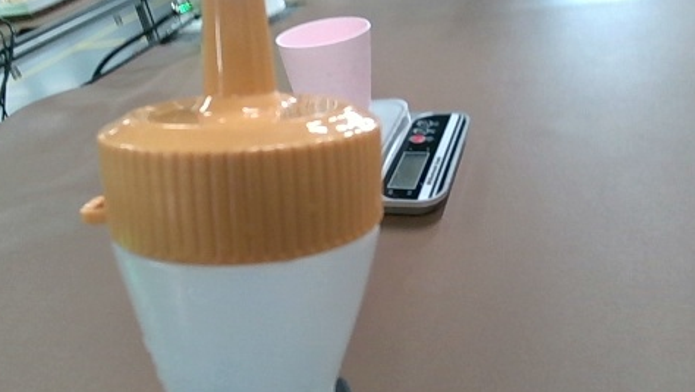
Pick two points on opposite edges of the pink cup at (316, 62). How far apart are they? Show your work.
Physical span: about 6.9 cm
Endpoints: (283, 62), (370, 62)
Apparent span = 370 - 283 = 87 px
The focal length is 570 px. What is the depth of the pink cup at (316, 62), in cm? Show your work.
Depth = focal length * physical span / apparent span = 570 * 6.9 / 87 = 45.2 cm
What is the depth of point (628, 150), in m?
0.443
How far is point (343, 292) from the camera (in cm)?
9.7
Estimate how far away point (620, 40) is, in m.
0.626
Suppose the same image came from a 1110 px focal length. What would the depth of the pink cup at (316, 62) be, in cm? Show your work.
Depth = focal length * physical span / apparent span = 1110 * 6.9 / 87 = 88.0 cm
